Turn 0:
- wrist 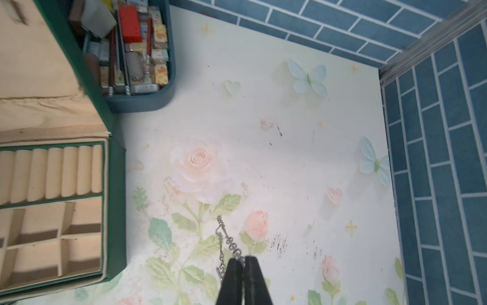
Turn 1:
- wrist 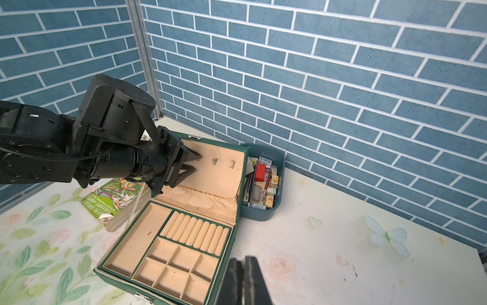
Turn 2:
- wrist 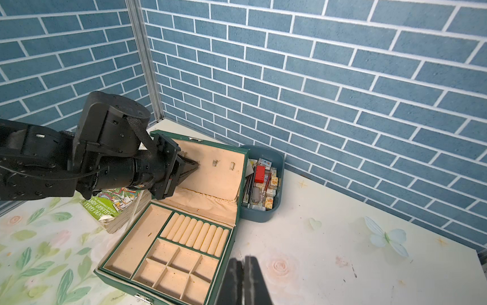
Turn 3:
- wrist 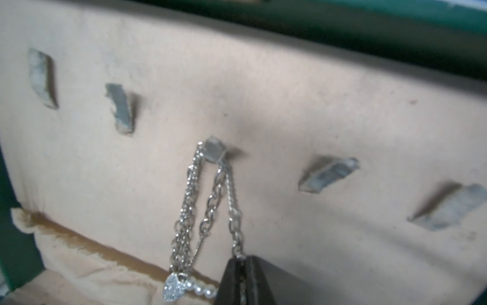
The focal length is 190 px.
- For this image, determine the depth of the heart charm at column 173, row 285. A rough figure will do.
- 99 millimetres
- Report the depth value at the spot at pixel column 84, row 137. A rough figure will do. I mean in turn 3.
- 87 millimetres
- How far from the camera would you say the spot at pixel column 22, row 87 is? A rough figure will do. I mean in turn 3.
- 86 millimetres
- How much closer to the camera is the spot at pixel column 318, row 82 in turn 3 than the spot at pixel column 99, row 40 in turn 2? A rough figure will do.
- 558 millimetres
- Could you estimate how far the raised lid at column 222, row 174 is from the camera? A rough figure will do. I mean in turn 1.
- 435 millimetres
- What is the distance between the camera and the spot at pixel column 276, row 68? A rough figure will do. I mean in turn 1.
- 548 millimetres
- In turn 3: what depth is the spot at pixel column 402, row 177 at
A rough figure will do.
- 66 millimetres
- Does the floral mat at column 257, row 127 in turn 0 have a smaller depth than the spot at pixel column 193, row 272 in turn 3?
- No
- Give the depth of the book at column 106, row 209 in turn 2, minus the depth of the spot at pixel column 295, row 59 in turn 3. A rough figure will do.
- 409 millimetres
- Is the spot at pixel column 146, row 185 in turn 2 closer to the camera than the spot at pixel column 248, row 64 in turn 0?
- Yes
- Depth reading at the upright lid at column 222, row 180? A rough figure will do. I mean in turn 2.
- 450 millimetres
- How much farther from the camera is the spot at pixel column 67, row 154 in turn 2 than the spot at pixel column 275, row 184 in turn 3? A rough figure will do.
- 146 millimetres
